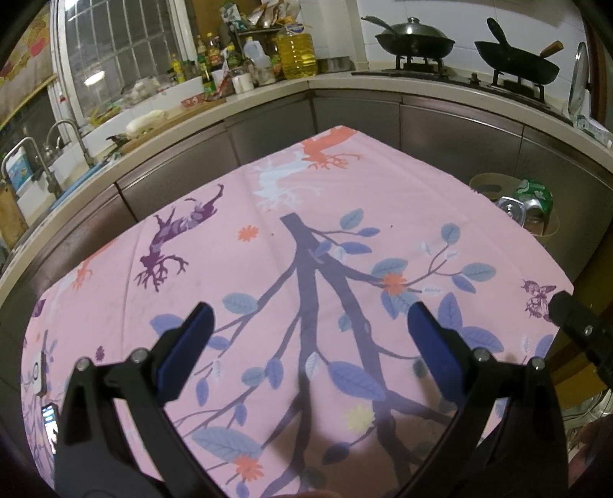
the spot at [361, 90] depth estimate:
64.9 cm
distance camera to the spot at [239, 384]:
18.3 cm
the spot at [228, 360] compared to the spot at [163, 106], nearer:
The spot at [228, 360]
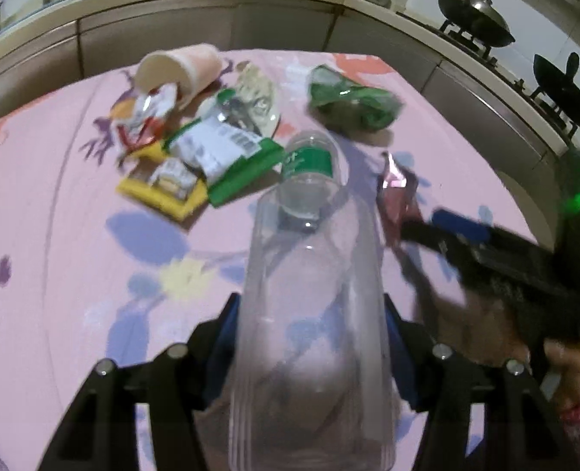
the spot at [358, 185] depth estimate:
23.6 cm
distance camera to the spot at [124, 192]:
17.9 cm
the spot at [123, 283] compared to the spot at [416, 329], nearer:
The spot at [416, 329]
